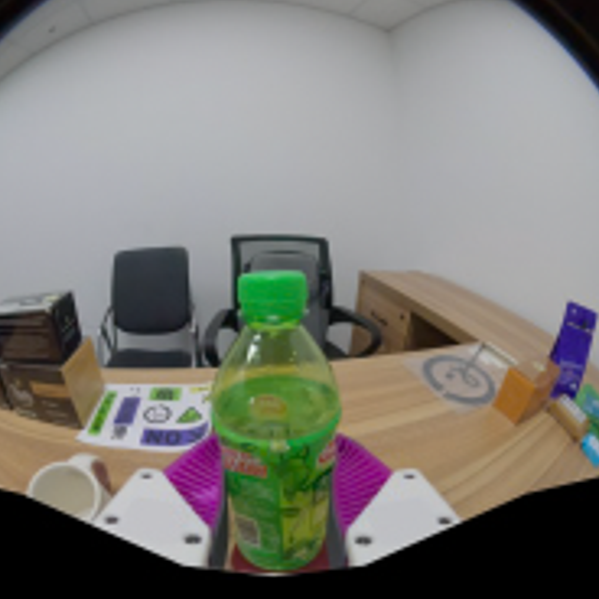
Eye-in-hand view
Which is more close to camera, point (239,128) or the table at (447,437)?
table at (447,437)
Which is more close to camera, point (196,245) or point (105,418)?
point (105,418)
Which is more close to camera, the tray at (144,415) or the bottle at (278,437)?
bottle
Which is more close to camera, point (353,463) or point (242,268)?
point (353,463)
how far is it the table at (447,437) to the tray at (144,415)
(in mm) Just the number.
407
